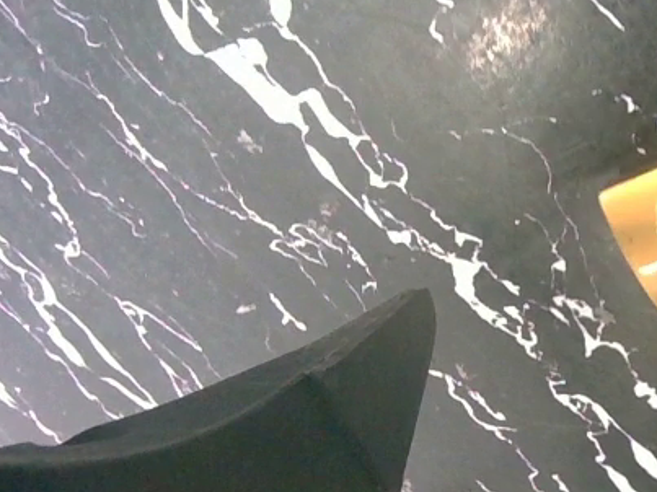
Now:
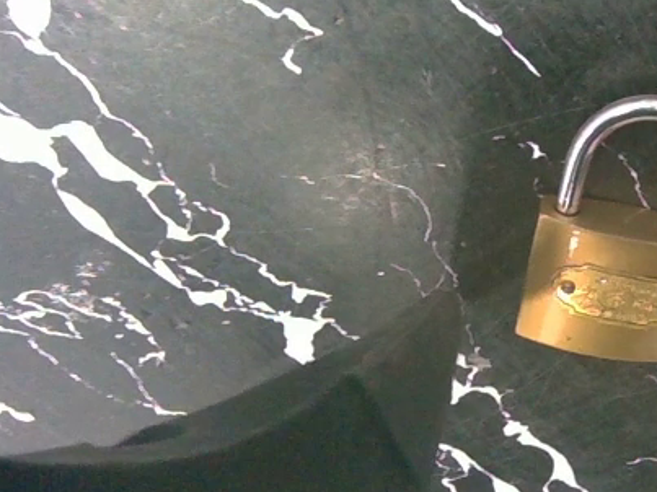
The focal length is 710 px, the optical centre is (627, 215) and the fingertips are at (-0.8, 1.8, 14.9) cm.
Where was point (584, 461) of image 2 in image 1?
out of view
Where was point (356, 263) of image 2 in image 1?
[497, 211]
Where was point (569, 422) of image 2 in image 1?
out of view
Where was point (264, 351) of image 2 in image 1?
[440, 287]
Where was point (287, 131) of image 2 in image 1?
[438, 91]
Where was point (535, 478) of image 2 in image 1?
out of view
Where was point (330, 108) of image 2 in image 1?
[465, 70]
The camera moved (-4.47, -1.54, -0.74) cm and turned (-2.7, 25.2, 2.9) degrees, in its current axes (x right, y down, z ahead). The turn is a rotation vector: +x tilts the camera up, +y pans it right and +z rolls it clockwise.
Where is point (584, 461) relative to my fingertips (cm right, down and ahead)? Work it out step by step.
In image 1: out of view, so can't triangulate
Depth ≈ 18.7 cm
Right of the camera = (x − centre x) × depth / focal length = (584 − 627) × 18.7 / 710 = -1.1 cm
Down from the camera = (y − centre y) × depth / focal length = (461 − 215) × 18.7 / 710 = 6.5 cm
From the fingertips = (right, down, depth) − fingertips = (-1.1, 6.5, 18.7) − (-0.8, 1.8, 14.9) = (-0.3, 4.7, 3.8) cm
Between the fingers? no
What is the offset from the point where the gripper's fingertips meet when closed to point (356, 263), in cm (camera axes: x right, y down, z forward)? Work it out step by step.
In image 1: (497, 211)
Lens distortion: small
With the camera's turn undone = (497, 211) rotated by (2.7, -25.2, -2.9) degrees = (118, 190)
Shift in x = 118 − 356 = -238 px
Pixels from centre = 118 − 627 = -509 px
Depth = (focal length × move right − pixels from centre × move ahead) / shift = (710 × (-4.47) − (-509) × (-0.74)) / (-238) = (-3173.7 − 376.66) / (-238) = -3550.36 / (-238) = 14.9 cm
Right of the camera = (x − centre x) × depth / focal length = (356 − 627) × 14.9 / 710 = -5.7 cm
Down from the camera = (y − centre y) × depth / focal length = (263 − 215) × 14.9 / 710 = 1.0 cm
From the fingertips = (right, down, depth) − fingertips = (-5.7, 1.0, 14.9) − (-0.8, 1.8, 14.9) = (-4.9, -0.8, 0.0) cm
Between the fingers? maybe
